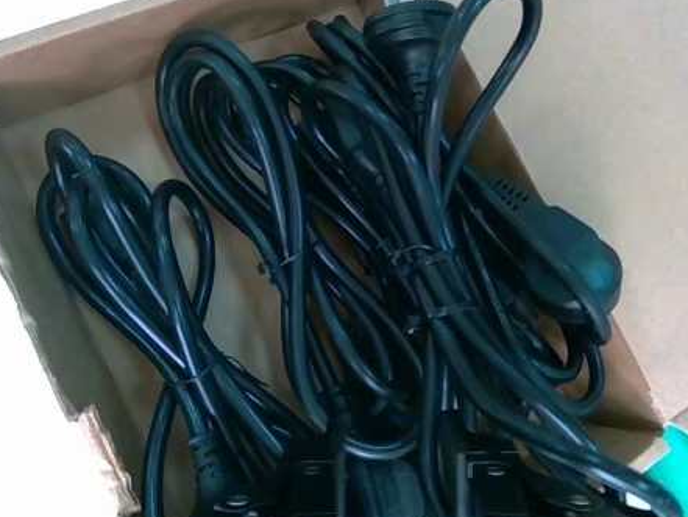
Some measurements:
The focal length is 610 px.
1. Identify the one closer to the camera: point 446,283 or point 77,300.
point 446,283
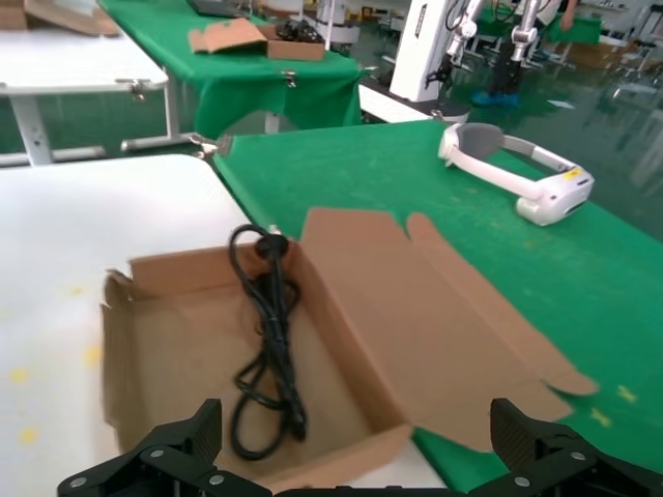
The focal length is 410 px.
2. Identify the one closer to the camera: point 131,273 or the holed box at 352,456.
holed box at 352,456
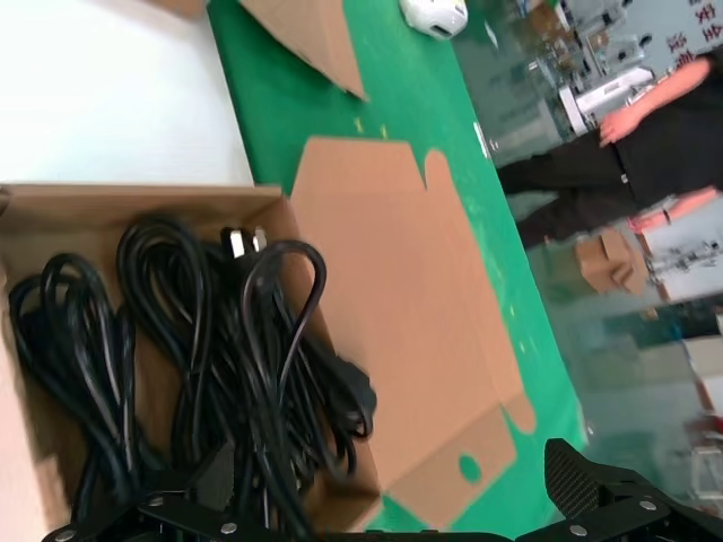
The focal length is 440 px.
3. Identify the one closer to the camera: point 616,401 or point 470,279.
point 470,279
